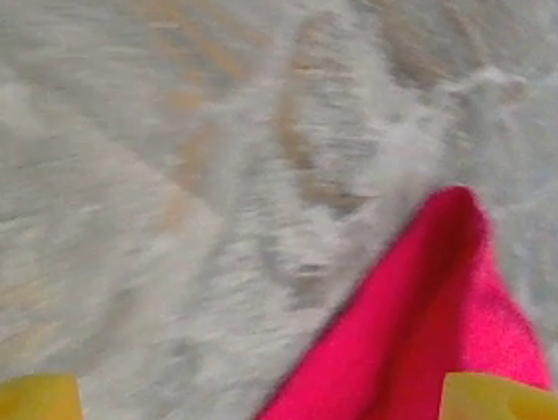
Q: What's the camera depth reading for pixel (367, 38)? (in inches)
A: Pixel (367, 38) is at a depth of 7.0 in.
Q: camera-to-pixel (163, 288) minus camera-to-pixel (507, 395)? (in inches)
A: The camera's distance to pixel (163, 288) is greater than its distance to pixel (507, 395) by 2.7 in.
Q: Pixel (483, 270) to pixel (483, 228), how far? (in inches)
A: Going straight from pixel (483, 270) to pixel (483, 228) covers 0.5 in.
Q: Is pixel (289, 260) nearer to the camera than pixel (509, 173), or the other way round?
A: Of pixel (509, 173) and pixel (289, 260), nearest the camera position is pixel (289, 260).
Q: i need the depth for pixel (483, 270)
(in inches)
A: From the lens, pixel (483, 270) is about 8.9 in away.
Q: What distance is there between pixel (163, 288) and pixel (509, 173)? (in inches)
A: The actual distance between pixel (163, 288) and pixel (509, 173) is close to 5.4 in.
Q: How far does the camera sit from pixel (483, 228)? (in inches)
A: The distance from the camera to pixel (483, 228) comes out to 8.7 in.
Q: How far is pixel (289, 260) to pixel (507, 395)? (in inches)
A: The direct distance between pixel (289, 260) and pixel (507, 395) works out to 3.9 in.
